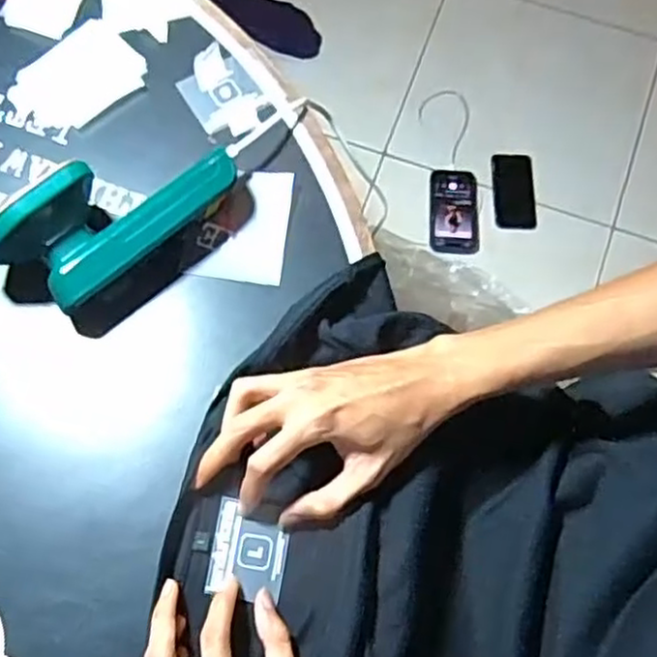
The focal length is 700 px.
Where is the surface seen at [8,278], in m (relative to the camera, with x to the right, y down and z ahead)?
(-0.245, -0.038, 0.521)

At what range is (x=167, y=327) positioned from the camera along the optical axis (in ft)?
1.707

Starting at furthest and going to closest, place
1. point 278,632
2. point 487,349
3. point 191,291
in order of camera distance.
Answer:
1. point 191,291
2. point 487,349
3. point 278,632

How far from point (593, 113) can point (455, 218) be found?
0.334 m

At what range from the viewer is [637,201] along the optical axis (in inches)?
49.30

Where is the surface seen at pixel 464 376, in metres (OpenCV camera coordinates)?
(0.086, 0.033, 0.466)

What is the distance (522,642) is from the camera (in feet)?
1.532

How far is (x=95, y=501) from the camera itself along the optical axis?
1.544 ft

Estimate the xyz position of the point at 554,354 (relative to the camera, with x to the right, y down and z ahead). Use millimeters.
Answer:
(139, 19, 457)

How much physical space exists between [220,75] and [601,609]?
494 millimetres

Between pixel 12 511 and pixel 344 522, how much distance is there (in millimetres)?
233

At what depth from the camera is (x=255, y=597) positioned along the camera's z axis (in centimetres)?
43.8

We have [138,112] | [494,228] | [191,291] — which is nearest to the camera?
[191,291]

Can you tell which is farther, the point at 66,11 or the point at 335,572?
the point at 66,11

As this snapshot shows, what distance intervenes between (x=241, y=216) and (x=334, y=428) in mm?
204

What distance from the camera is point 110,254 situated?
50.0cm

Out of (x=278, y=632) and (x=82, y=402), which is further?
(x=82, y=402)

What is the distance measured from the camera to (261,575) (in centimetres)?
45.1

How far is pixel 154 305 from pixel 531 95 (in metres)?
1.020

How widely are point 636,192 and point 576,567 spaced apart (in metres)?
0.933

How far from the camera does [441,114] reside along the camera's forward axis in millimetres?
1301

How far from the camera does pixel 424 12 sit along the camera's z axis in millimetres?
1393

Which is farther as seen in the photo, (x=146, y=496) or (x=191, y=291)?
(x=191, y=291)
